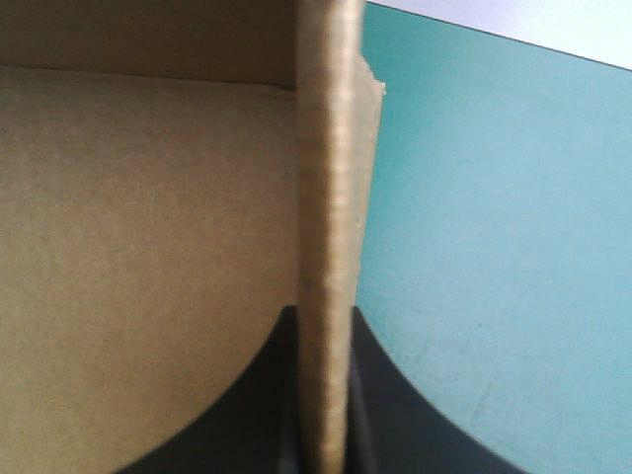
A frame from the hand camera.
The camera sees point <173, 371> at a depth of 0.18 m.
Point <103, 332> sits 0.18 m from the camera.
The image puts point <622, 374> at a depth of 0.31 m.
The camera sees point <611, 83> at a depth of 0.39 m.
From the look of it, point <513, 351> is 0.32 m from the camera.
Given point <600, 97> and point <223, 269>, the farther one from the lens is point <600, 97>.
